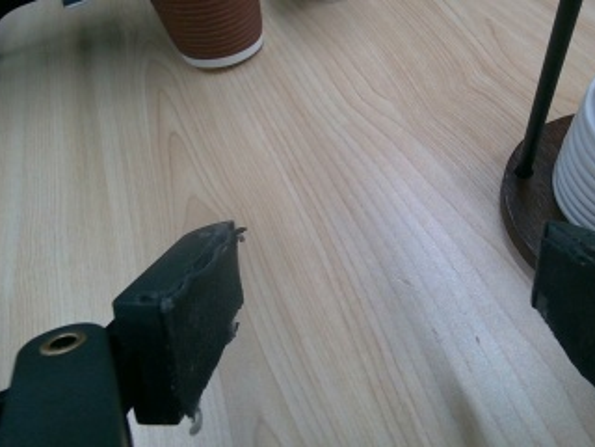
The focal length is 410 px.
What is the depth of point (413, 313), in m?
0.177
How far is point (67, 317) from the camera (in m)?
0.199
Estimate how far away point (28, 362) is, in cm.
5.8
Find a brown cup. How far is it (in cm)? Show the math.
Pixel: (214, 27)
Edges: (170, 34), (261, 34)
Apparent size = 261 - 170 = 91 px
Real size ≈ 6.1 cm
Distance from the camera = focal length × real size / apparent size = 410 × 6.1 / 91 = 27.5 cm
